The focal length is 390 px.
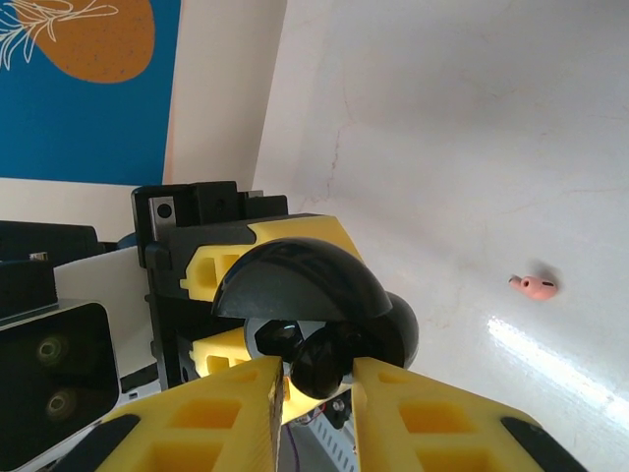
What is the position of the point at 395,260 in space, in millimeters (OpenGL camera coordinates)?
(82, -24, -384)

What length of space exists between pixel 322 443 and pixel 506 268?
1.091ft

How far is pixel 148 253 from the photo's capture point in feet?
0.495

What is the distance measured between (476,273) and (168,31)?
524mm

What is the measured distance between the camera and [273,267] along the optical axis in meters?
0.088

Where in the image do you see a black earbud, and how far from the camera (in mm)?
[319,366], 91 mm

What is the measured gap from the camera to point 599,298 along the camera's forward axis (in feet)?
0.795

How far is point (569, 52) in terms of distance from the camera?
255 mm

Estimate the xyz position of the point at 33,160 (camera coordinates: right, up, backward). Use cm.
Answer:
(-38.3, 10.3, -52.5)

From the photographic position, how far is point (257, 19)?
0.606 metres

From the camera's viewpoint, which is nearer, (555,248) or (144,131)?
(555,248)

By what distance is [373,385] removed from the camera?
0.243 ft

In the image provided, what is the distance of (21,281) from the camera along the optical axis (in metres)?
0.123

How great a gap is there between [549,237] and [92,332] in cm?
27.7

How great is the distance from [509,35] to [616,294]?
0.649ft

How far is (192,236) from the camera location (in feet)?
0.437

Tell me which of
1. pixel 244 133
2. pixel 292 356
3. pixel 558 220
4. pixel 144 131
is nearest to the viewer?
pixel 292 356

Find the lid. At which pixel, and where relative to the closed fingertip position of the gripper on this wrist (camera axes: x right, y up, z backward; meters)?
(295,280), offset (-0.005, 0.024, 0.008)

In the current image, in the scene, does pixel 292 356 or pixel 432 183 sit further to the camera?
pixel 432 183
